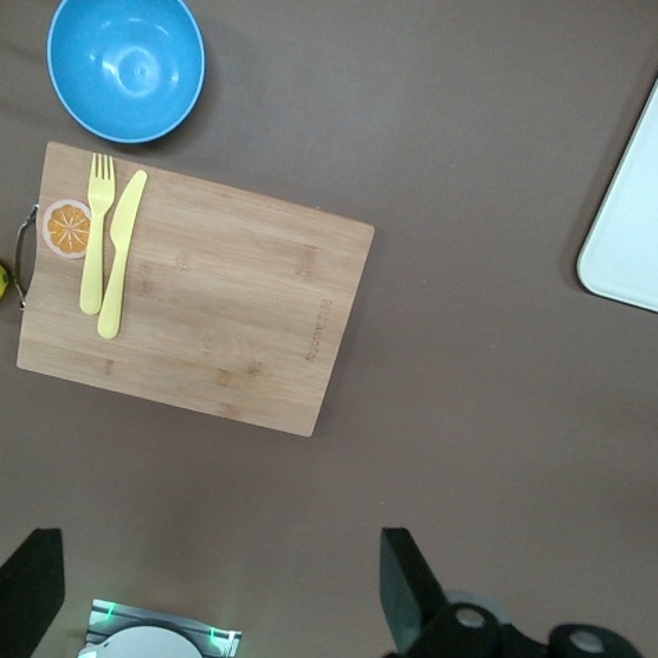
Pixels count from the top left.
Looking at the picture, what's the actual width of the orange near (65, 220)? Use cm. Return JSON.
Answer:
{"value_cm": 4.6}
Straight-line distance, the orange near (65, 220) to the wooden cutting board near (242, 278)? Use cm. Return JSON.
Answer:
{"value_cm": 18.4}
